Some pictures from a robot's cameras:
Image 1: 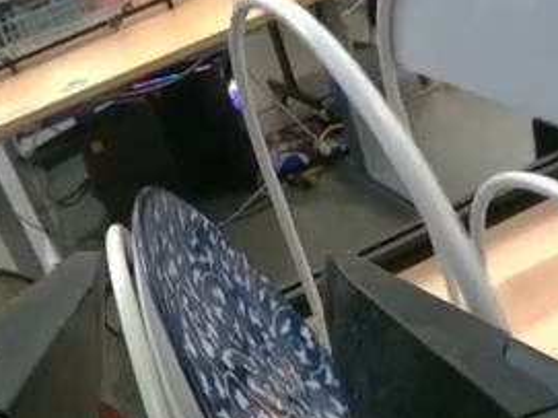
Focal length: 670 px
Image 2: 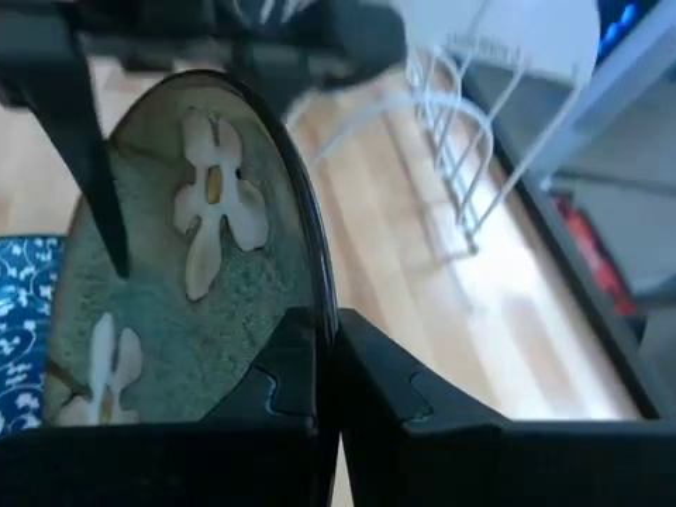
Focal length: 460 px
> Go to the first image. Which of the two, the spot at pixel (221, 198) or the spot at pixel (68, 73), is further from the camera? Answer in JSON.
{"answer": "spot at pixel (221, 198)"}
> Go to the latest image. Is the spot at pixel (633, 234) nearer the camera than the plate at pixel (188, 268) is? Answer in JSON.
{"answer": false}
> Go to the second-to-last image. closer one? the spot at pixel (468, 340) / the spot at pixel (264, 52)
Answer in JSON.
{"answer": "spot at pixel (468, 340)"}
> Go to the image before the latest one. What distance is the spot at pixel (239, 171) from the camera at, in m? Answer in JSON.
{"answer_m": 2.67}
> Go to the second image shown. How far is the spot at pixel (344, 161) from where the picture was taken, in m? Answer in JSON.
{"answer_m": 0.47}
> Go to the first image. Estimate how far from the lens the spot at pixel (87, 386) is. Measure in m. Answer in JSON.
{"answer_m": 0.09}
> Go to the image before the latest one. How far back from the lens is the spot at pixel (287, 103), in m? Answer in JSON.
{"answer_m": 3.18}
